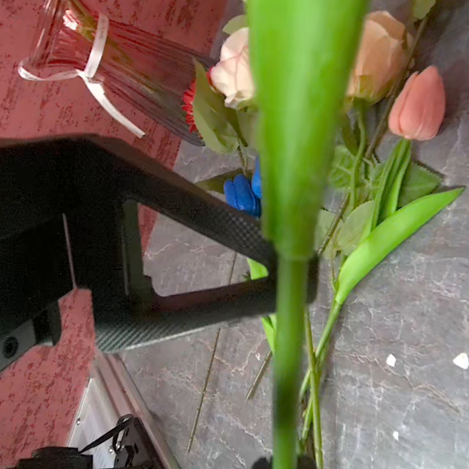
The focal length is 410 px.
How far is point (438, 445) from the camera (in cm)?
24.2
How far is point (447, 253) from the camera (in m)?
0.264
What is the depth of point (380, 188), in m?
0.288
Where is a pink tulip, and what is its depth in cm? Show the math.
Location: (420, 102)
Edges: (398, 94), (444, 111)
Span in the image = √((444 - 398)² + (111 - 94)²) = 49 px
Real span ≈ 3.2 cm
Depth = focal length · real span / span in the image = 410 · 3.2 / 49 = 26.8 cm
